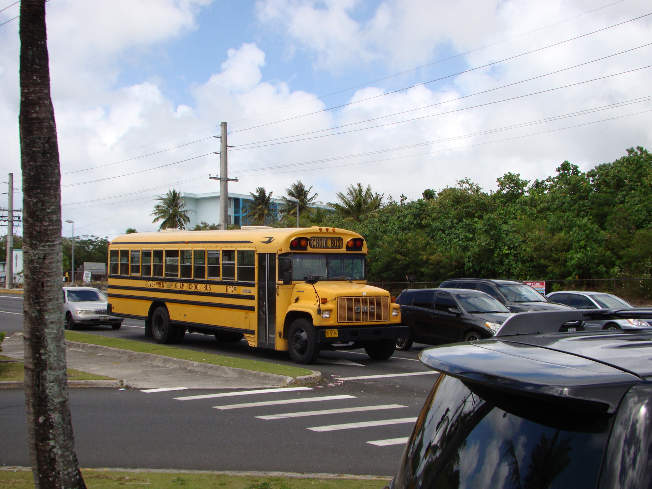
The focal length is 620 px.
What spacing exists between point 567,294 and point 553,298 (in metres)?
0.61

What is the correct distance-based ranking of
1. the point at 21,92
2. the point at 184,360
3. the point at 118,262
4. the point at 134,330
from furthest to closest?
1. the point at 134,330
2. the point at 118,262
3. the point at 184,360
4. the point at 21,92

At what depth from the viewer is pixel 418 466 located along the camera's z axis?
2264mm

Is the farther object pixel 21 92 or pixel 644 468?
pixel 21 92

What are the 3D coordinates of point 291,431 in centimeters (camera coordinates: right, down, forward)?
(-43, 235, 779)

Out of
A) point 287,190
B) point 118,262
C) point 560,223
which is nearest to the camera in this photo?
point 118,262

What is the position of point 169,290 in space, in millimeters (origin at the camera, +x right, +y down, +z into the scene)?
(-4430, 1293, 17469)

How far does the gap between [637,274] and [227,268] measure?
2532 cm

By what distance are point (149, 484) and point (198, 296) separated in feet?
36.6

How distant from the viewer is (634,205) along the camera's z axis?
37750 millimetres

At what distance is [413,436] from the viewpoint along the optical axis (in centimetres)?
249

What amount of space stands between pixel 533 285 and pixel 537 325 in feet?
89.2

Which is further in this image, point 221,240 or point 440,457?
point 221,240

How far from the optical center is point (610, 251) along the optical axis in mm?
34000

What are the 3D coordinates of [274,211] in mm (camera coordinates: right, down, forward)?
(-6375, -4089, 77188)

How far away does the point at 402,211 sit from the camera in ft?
141

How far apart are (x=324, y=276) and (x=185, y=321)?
4708 mm

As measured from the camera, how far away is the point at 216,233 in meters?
16.4

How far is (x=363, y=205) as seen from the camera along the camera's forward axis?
57.5 meters

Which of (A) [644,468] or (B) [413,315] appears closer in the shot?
(A) [644,468]

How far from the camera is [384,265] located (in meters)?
40.6

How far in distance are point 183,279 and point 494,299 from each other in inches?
330

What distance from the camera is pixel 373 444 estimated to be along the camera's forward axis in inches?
285
